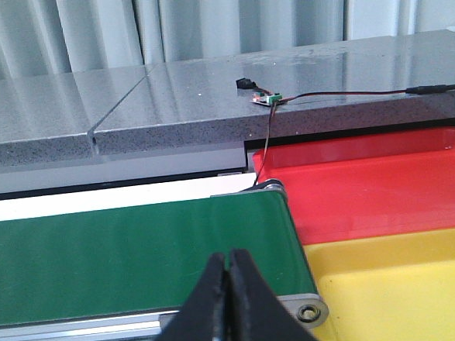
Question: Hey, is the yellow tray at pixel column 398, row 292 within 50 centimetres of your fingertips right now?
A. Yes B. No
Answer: A

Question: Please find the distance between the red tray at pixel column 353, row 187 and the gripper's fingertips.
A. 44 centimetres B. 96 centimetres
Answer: A

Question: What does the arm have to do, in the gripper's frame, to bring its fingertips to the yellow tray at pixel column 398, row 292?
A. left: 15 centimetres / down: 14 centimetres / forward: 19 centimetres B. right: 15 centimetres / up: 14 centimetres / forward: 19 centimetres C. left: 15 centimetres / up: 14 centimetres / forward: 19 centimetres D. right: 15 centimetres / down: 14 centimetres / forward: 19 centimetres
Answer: D

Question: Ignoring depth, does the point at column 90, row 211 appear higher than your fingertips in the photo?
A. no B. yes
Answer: B

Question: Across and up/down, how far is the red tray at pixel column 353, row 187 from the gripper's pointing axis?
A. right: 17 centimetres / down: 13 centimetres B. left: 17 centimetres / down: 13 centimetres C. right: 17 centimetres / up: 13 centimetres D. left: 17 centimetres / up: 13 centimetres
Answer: A

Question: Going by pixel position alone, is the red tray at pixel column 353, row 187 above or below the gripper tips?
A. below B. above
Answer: B

